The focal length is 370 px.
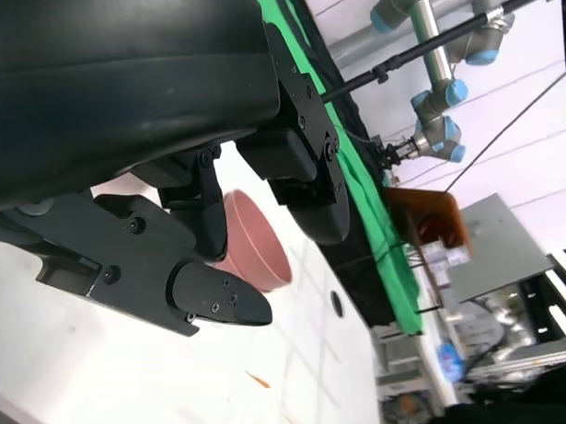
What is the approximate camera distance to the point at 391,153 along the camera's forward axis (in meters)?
1.372

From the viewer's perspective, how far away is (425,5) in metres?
1.192

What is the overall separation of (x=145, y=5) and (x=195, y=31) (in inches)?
0.43

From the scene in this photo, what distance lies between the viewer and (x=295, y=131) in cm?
12.0

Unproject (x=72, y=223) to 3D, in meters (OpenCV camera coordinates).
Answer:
(-0.044, 0.002, 0.077)

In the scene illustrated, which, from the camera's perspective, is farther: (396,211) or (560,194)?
(560,194)

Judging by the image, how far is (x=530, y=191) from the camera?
2.113 m

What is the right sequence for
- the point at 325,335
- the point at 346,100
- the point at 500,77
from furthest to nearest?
the point at 500,77 → the point at 346,100 → the point at 325,335

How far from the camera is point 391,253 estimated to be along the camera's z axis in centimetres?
106.5

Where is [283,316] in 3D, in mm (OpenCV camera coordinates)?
(0, 152, 528)

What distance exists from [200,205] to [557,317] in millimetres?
5358

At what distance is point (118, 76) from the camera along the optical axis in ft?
0.198

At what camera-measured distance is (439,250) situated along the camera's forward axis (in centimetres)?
105.3

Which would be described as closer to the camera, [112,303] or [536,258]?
[112,303]

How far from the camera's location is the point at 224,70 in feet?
0.255

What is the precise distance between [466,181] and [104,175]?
7.764 ft

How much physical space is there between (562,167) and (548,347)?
1.146 m

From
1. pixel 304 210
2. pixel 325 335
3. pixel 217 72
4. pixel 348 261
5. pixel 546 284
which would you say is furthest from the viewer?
pixel 546 284

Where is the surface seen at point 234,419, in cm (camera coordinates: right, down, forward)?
(-4.7, 20.1, 35.1)

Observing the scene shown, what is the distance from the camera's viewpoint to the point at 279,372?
0.459 metres

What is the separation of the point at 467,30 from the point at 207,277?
84.6 centimetres

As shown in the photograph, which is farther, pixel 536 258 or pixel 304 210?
pixel 536 258

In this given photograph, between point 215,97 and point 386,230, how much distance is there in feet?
3.582
